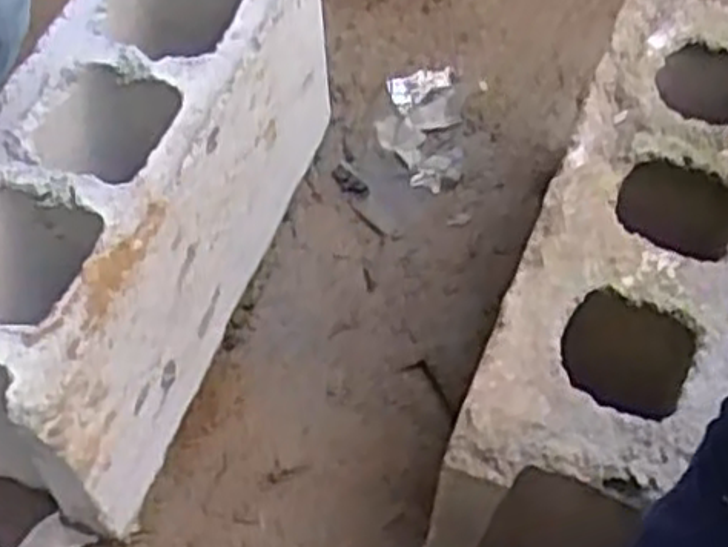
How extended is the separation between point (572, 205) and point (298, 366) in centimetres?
25.5

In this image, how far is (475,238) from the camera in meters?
0.840

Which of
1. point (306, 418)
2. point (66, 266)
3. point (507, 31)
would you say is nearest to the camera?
point (66, 266)

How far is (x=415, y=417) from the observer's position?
29.44 inches

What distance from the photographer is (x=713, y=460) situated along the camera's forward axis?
1.362ft

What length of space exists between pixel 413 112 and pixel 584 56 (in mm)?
186

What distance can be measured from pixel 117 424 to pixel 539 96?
1.638ft

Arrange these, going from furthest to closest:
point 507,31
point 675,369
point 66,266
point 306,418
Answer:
1. point 507,31
2. point 306,418
3. point 66,266
4. point 675,369

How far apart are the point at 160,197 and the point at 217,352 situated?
18.7cm

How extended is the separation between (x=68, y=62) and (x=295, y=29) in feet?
0.550

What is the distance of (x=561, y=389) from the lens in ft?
1.783

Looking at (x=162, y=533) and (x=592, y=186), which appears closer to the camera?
(x=592, y=186)

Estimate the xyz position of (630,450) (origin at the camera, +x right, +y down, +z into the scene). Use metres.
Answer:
(0.135, 0.090, 0.528)

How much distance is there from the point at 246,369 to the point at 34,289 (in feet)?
0.571

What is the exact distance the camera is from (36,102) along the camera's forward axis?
2.161ft

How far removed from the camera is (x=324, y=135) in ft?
2.869

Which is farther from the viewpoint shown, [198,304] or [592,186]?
[198,304]

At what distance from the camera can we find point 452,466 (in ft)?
1.764

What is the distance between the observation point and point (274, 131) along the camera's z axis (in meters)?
0.765

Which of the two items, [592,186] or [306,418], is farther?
[306,418]

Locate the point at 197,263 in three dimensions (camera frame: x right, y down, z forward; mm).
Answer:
(-112, -7, 689)

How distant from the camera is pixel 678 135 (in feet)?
2.097

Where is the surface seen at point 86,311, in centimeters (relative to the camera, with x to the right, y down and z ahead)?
(-15.4, 2.1, 56.7)
